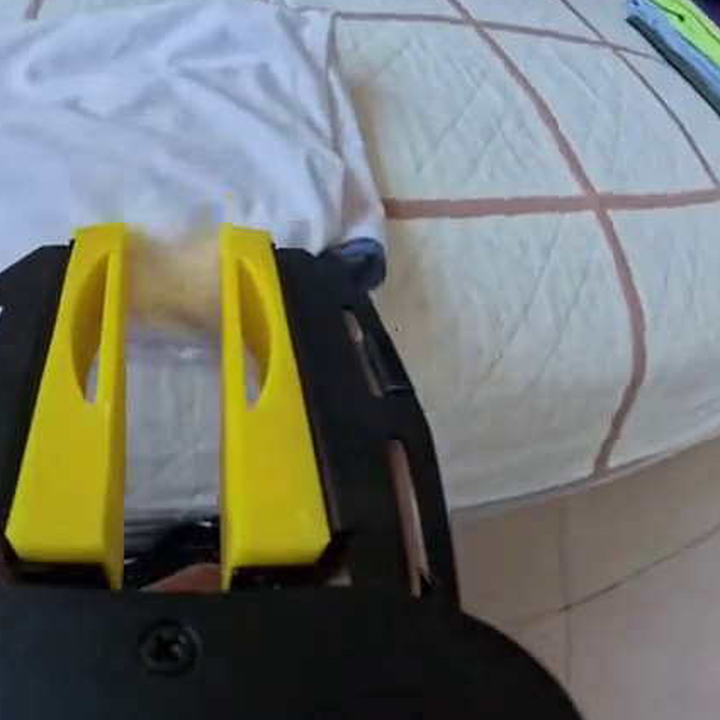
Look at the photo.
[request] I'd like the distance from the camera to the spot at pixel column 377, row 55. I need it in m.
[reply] ~0.311 m.
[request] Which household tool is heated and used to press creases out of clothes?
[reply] An iron
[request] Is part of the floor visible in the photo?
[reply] Yes, at the lower right.
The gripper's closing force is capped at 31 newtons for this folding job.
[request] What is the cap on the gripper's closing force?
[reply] 31 newtons
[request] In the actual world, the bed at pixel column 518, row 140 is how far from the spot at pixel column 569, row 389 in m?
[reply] ~0.166 m.
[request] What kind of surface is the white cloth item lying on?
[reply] It is lying on a bed with a quilted cover.
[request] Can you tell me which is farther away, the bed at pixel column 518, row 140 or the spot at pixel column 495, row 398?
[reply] The bed at pixel column 518, row 140.
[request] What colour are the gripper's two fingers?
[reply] Yellow
